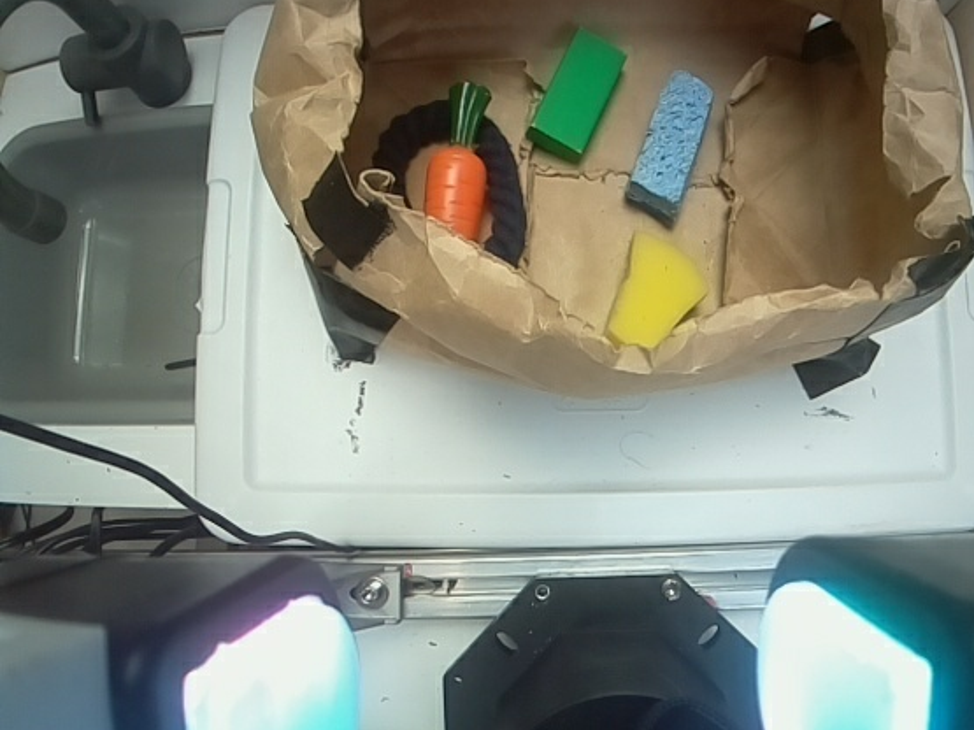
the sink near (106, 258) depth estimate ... 37 cm
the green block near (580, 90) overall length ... 6 cm
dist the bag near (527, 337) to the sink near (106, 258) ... 36 cm
